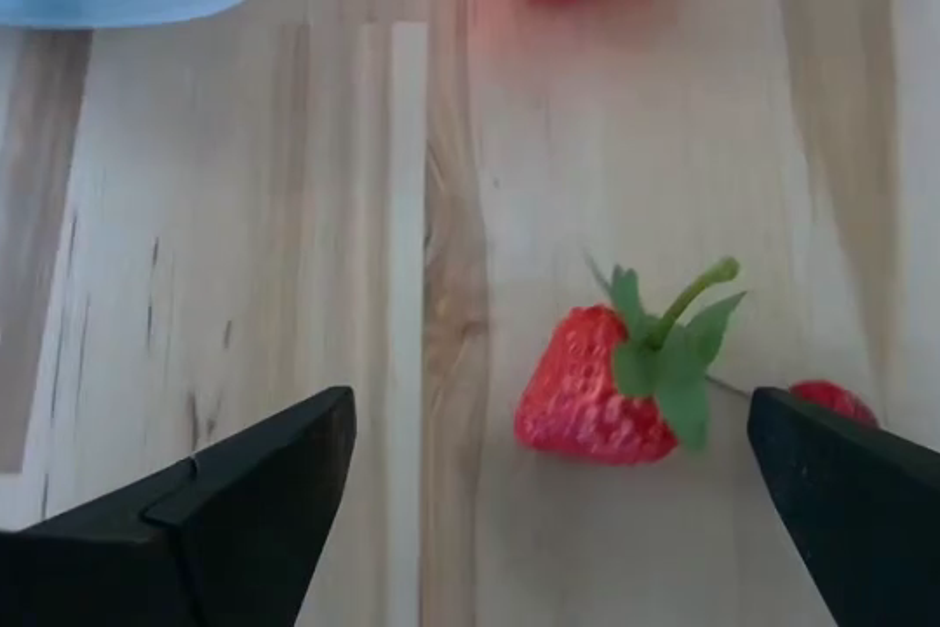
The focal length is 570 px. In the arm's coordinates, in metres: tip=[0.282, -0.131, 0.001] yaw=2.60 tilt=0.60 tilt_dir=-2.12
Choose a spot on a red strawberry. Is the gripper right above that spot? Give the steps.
Red strawberry: at (601, 392)
Spot straight below the gripper: (566, 416)
Error right in the image ≈ 0.004 m
Error up in the image ≈ 0.003 m
Image right, in the arm's axes = (cos(yaw), sin(yaw)) = (cos(2.60), sin(2.60)) = (-0.857, 0.516)
Image up, in the arm's axes = (-sin(yaw), cos(yaw)) = (-0.516, -0.857)
Move = error right * image right + error up * image up = 0.004 * (-0.857, 0.516) + 0.003 * (-0.516, -0.857) = (-0.005, -0.001) m
Target = tip + move = (0.282, -0.131) + (-0.005, -0.001) = (0.277, -0.132) m
Distance to move = sqrt((-0.005)^2 + (-0.001)^2) = 0.005 m
Lined up (within 0.02 m)? 0.005 < 0.02, so yes
